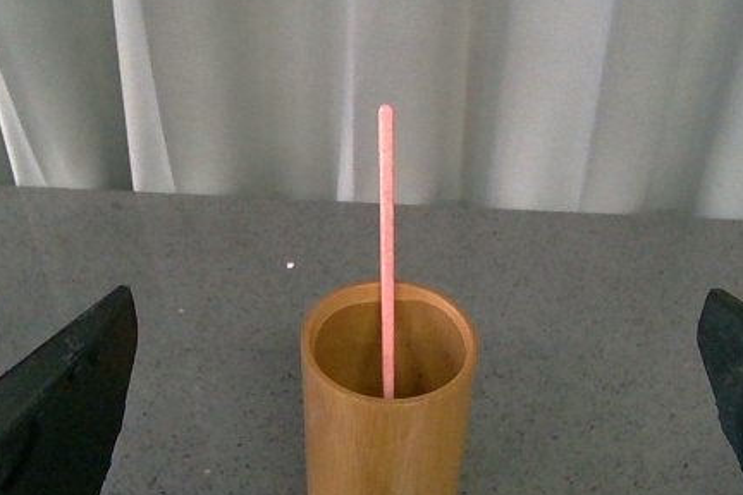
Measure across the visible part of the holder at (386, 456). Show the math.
Real size ≈ 7.5 cm
Opposite edges: (305, 419), (468, 419)
Size in pixels = 468 - 305 = 163 px
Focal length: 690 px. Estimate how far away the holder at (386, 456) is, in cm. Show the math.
Depth = focal length * real size / size in pixels = 690 * 7.5 / 163 = 31.7 cm
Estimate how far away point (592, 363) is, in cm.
47.2
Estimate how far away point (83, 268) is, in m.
0.567
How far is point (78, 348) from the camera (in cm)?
8.3
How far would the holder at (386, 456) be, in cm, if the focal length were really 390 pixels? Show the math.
Depth = focal length * real size / size in pixels = 390 * 7.5 / 163 = 17.9 cm
